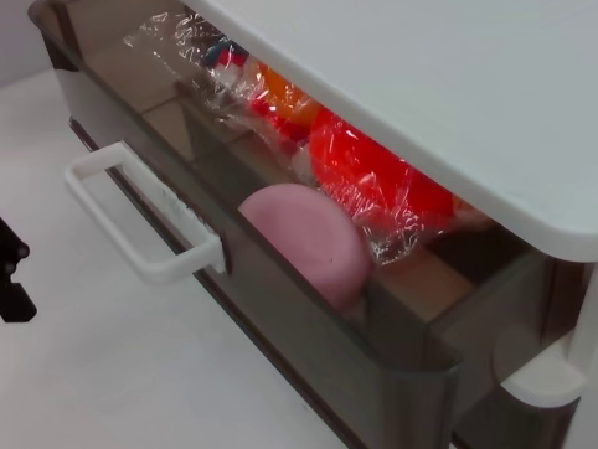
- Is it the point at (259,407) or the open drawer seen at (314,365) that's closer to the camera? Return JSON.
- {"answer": "open drawer seen at (314,365)"}
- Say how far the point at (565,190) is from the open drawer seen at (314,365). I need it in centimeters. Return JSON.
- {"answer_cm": 12.2}
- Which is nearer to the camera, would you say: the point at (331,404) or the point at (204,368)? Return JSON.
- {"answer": "point at (331,404)"}
